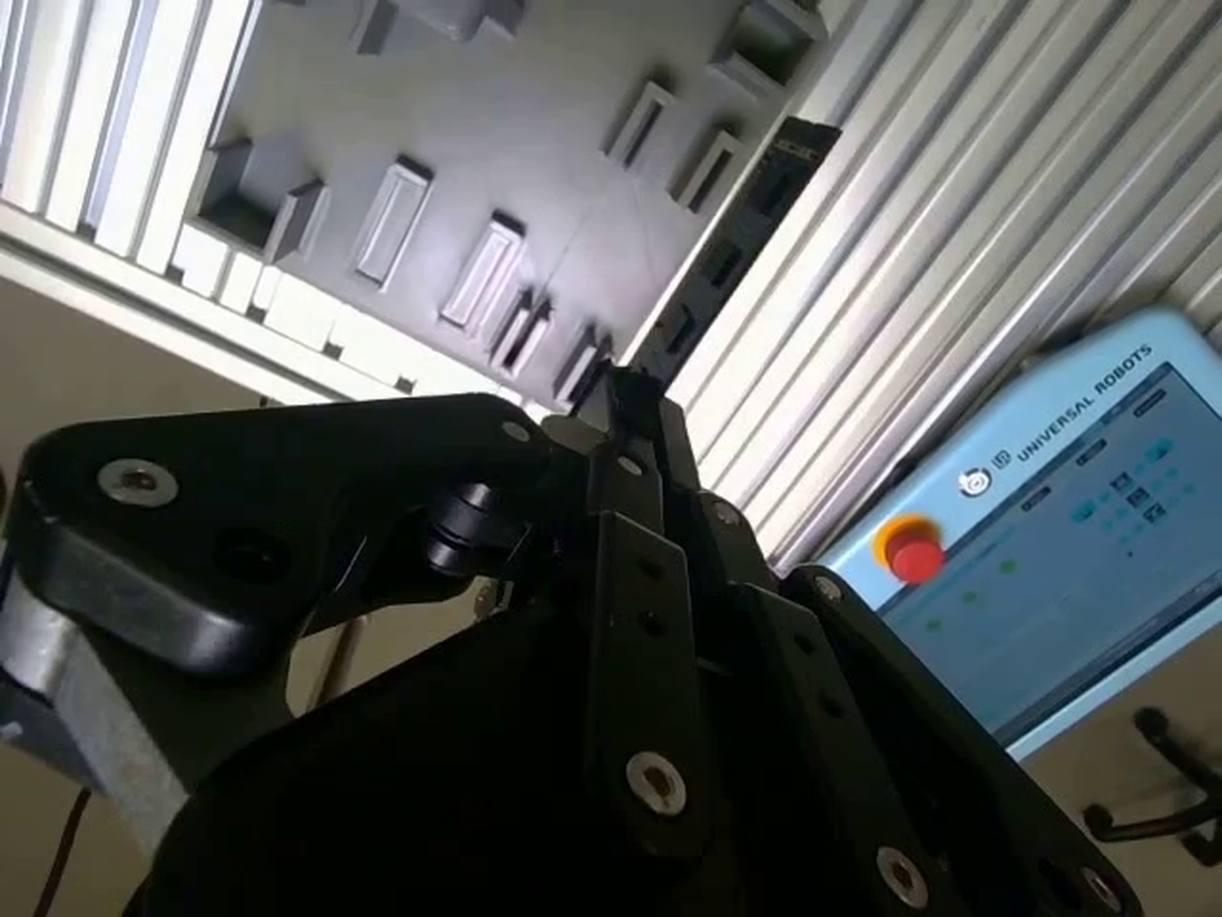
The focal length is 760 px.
Edge to edge, the red button @ (913, 553) spans 2.8 cm.
The red button @ (913, 553) lies at roughly 39.6 cm from the camera.
